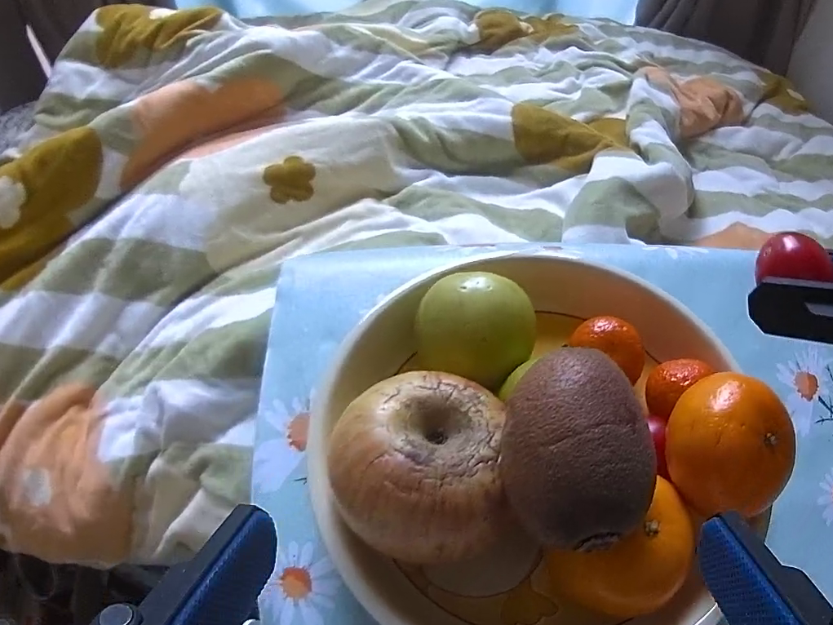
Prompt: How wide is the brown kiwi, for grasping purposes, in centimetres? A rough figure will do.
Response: 5cm

